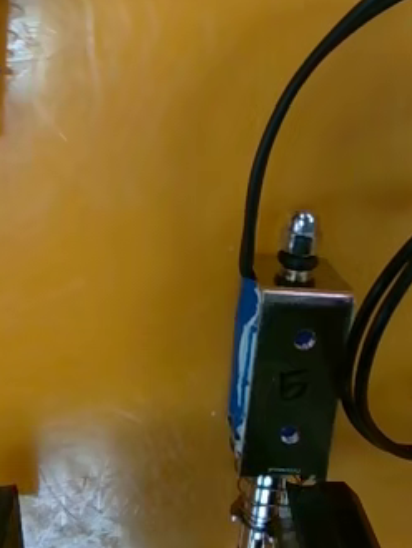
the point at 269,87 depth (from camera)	0.10 metres
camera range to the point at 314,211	0.10 metres
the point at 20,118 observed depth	0.10 metres
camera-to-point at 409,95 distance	0.10 metres
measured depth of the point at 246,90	0.10 metres
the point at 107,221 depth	0.10 metres
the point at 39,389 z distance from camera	0.11 metres
